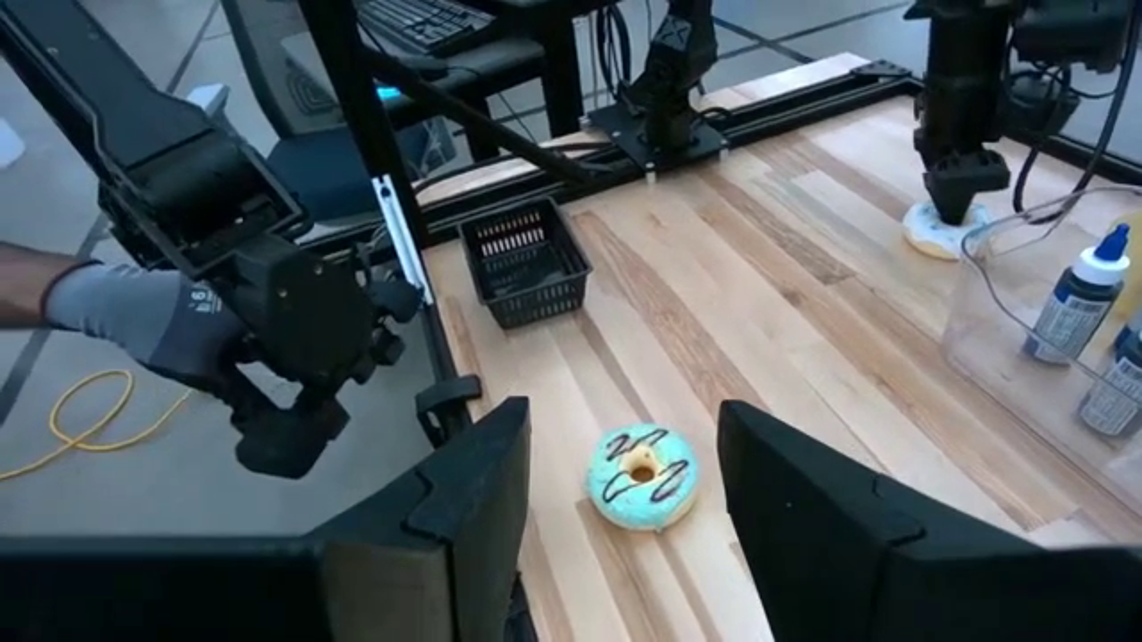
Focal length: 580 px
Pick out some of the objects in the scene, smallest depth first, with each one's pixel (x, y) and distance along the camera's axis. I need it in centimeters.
- gray glove: [175, 327]; 29.6 cm
- blue frosted donut: [639, 477]; 42.9 cm
- clear plastic bin: [1012, 266]; 55.1 cm
- black plastic basket: [527, 264]; 65.7 cm
- office chair: [314, 156]; 182.6 cm

